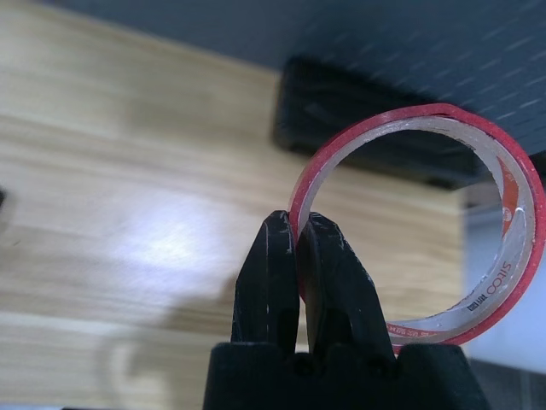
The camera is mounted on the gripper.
1. What distance is point (200, 288) from the camera at in cm? Leave out the unit.
26.6
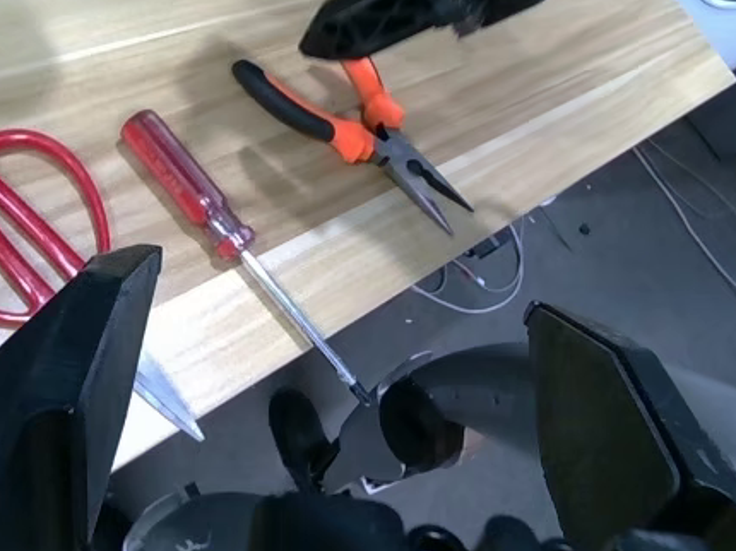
2. What distance is point (439, 375) from the camera at in cm? Leave out the unit.
62.5
